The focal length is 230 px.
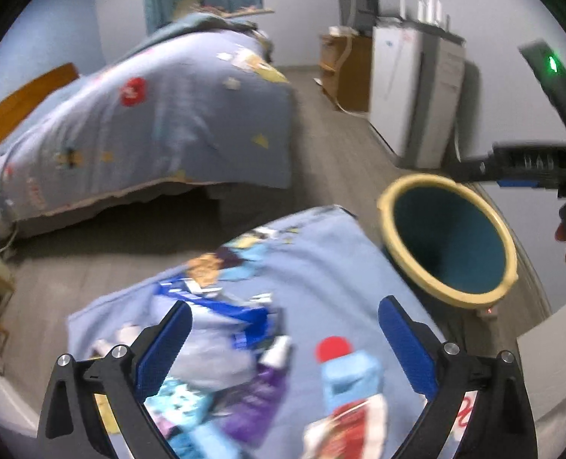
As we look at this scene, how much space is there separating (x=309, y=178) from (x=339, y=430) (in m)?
0.767

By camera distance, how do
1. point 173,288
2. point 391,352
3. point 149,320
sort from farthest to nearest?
point 149,320 > point 173,288 > point 391,352

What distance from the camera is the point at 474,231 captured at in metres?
0.344

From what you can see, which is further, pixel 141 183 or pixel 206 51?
pixel 141 183

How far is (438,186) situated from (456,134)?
1.843 ft

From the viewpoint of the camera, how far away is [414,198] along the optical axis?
0.379 meters

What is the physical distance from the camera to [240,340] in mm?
221

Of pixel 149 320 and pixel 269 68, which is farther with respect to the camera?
pixel 269 68

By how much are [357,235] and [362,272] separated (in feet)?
0.205

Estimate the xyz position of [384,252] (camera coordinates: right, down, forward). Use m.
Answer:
(0.144, 0.032, 0.308)

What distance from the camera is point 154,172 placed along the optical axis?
493 mm

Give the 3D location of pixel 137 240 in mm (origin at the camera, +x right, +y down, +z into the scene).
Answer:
(-498, 34, 680)

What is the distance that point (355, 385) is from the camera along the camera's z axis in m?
0.175

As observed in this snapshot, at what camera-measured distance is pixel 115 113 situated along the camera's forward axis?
40.4cm

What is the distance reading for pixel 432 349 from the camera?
0.204ft

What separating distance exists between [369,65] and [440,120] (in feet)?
2.173

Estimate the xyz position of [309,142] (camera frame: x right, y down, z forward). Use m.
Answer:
(0.120, -0.400, 1.005)

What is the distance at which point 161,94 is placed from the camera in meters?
0.396

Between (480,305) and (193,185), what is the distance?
638mm

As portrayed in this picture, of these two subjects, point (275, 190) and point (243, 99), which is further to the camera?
point (275, 190)

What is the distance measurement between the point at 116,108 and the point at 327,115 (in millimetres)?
1136

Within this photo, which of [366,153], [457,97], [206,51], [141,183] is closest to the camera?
[206,51]

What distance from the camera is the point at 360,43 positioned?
933 millimetres
